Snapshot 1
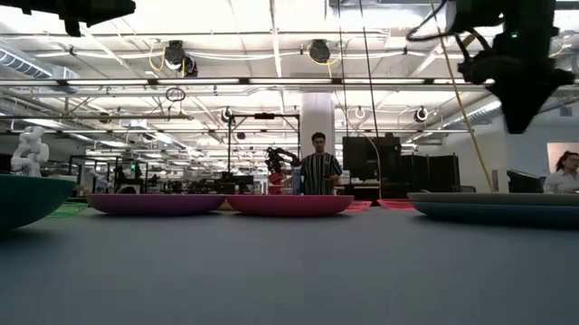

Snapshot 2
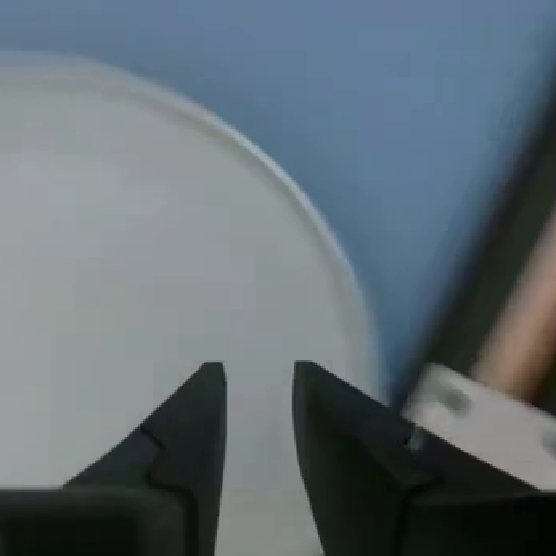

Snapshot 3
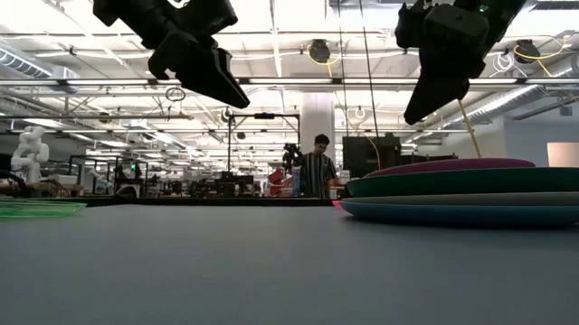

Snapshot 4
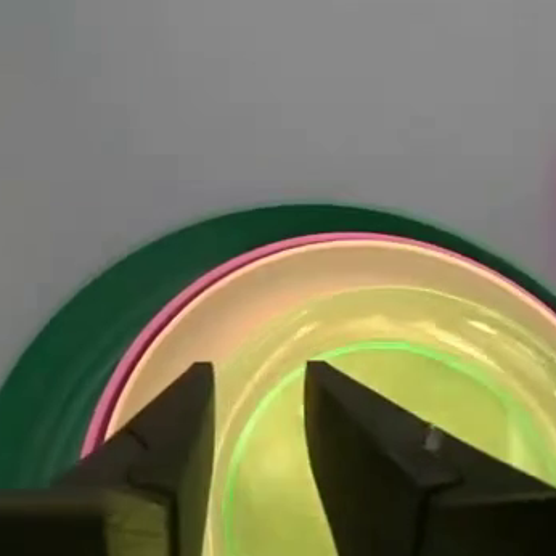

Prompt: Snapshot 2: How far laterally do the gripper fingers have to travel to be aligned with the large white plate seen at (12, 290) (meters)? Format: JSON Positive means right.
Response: {"right_m": -0.093}

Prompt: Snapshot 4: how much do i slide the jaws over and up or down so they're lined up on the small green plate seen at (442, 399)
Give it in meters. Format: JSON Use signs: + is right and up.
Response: {"right_m": 0.073, "up_m": -0.045}

